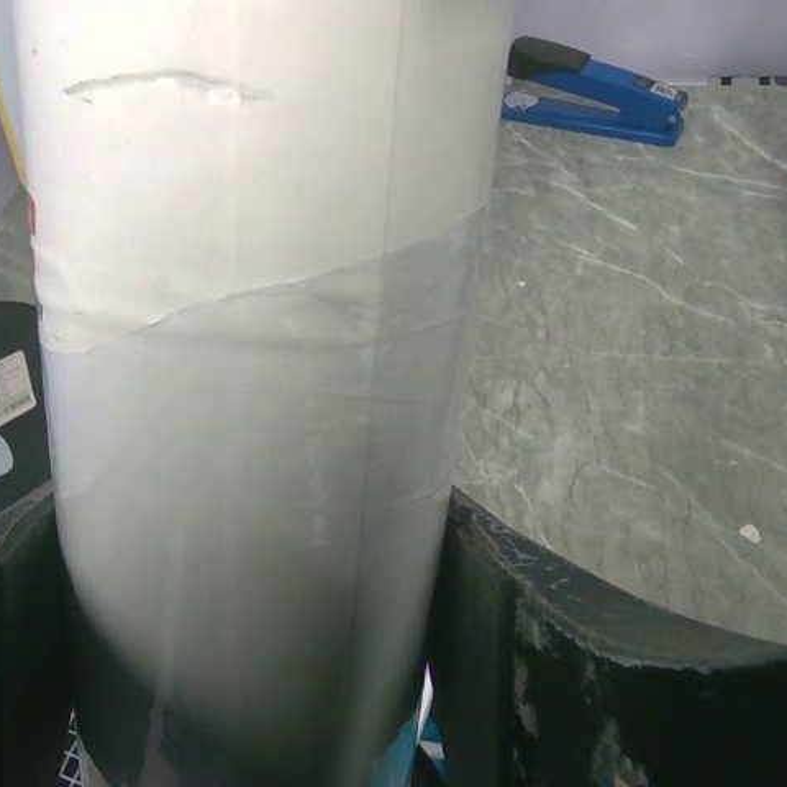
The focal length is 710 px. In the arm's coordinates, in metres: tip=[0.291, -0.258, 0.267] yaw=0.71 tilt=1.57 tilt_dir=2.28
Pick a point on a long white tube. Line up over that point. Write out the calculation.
Long white tube: pixel (259, 131)
Where the gripper would land: (260, 480)
Gap right in the image ≈ 0.020 m
Gap up in the image ≈ -0.013 m (measured in the arm's xy plane; from this camera angle, the point appears above the landing spot)
Image right, in the arm's axes = (cos(yaw), sin(yaw)) = (cos(0.71), sin(0.71)) = (0.758, 0.652)
Image up, in the arm's axes = (-sin(yaw), cos(yaw)) = (-0.652, 0.758)
Move = gap right · image right + gap up · image up = 0.020 · (0.758, 0.652) + (-0.013) · (-0.652, 0.758) = (0.024, 0.003) m
Target = tip + move = (0.291, -0.258) + (0.024, 0.003) = (0.315, -0.255) m
Distance to move = √(0.024² + 0.003²) = 0.024 m
Lined up before the move (within 0.02 m)? 0.024 ≥ 0.02, so no
